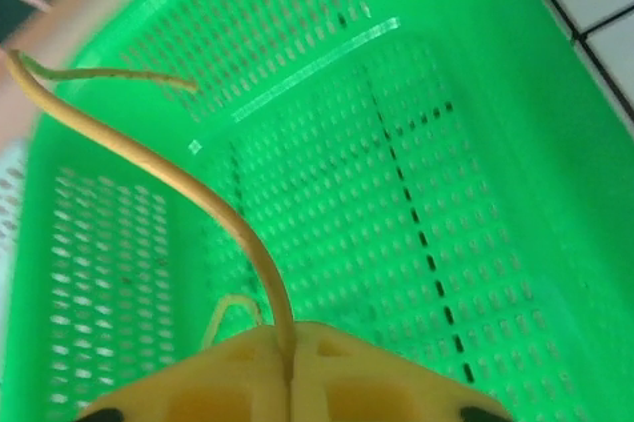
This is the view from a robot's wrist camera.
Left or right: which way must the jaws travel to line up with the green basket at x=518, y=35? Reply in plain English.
Compared with the jaws, the green basket at x=518, y=35 is off to the right.
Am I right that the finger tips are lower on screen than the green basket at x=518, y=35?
Yes.
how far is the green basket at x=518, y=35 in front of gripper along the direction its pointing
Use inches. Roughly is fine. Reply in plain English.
Along the gripper's pointing direction, the green basket at x=518, y=35 lies ahead of the fingertips by 3 in.
